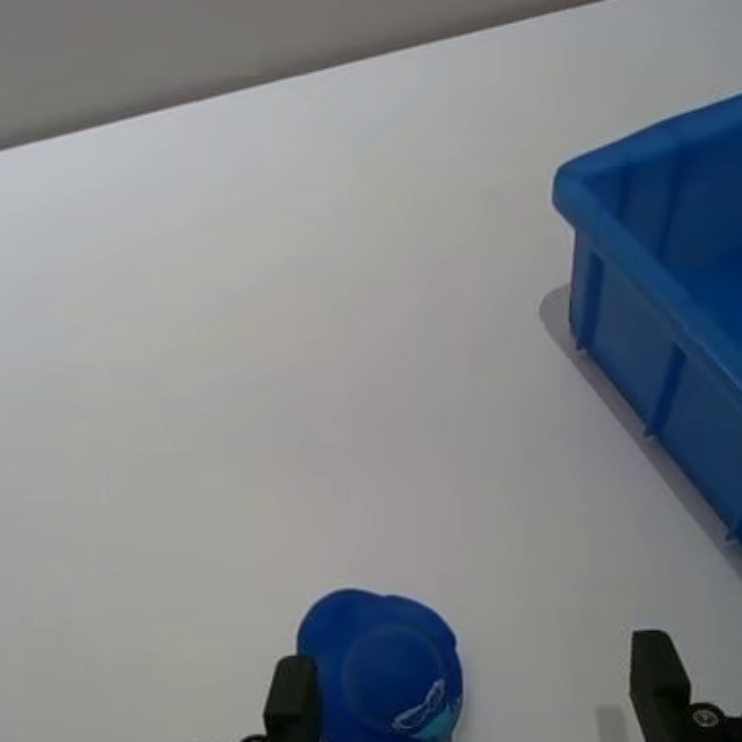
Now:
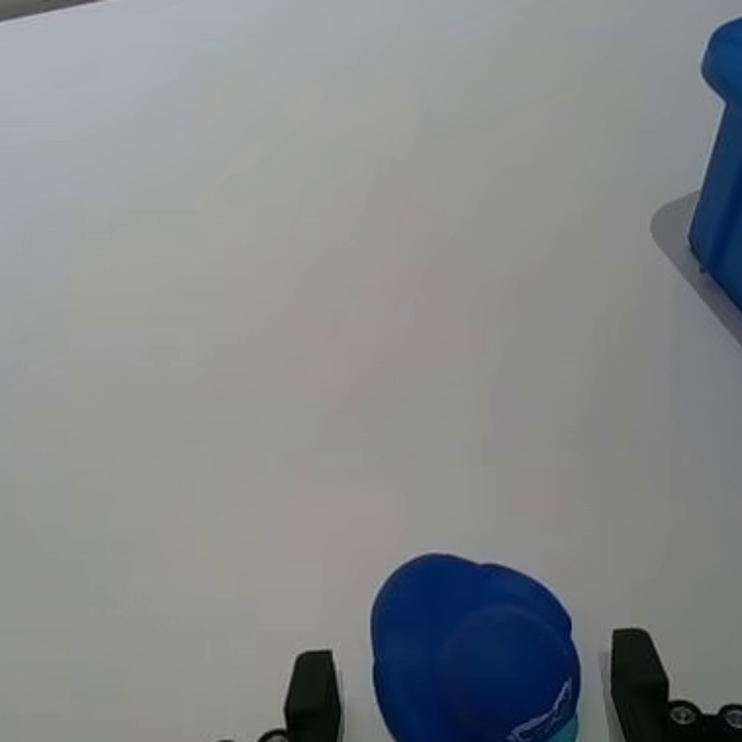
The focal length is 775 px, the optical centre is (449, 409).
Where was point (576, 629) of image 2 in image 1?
[460, 643]
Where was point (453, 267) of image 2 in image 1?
[377, 350]
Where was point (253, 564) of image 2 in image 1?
[209, 592]
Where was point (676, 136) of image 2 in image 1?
[567, 234]
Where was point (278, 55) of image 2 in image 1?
[240, 175]
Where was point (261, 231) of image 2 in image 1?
[222, 324]
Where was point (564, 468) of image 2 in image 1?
[460, 512]
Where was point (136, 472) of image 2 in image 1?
[117, 522]
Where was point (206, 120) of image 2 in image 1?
[179, 231]
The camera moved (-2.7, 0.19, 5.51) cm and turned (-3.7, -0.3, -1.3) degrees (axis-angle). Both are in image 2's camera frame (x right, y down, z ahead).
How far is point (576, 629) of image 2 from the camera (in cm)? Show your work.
In image 1: (460, 643)
Lens distortion: small
With the camera's turn undone = (460, 643) rotated by (3.7, 0.3, 1.3) degrees = (459, 590)
Parallax in x = 459 - 576 = -117 px
Pixels from centre = 459 - 449 = 10 px
Depth = (focal length * move right - pixels from centre * move ahead) / parallax = (775 * (-2.7) - 10 * 5.51) / (-117) = (-2092.5 - 55.1) / (-117) = -2147.6 / (-117) = 18.4 cm
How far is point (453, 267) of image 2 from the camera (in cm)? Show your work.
In image 1: (377, 350)
Lens distortion: small
With the camera's turn undone = (377, 350) rotated by (3.7, 0.3, 1.3) degrees = (383, 298)
Parallax in x = 383 - 453 = -70 px
Pixels from centre = 383 - 449 = -66 px
Depth = (focal length * move right - pixels from centre * move ahead) / parallax = (775 * (-2.7) - (-66) * 5.51) / (-70) = (-2092.5 - (-363.66)) / (-70) = -1728.84 / (-70) = 24.7 cm
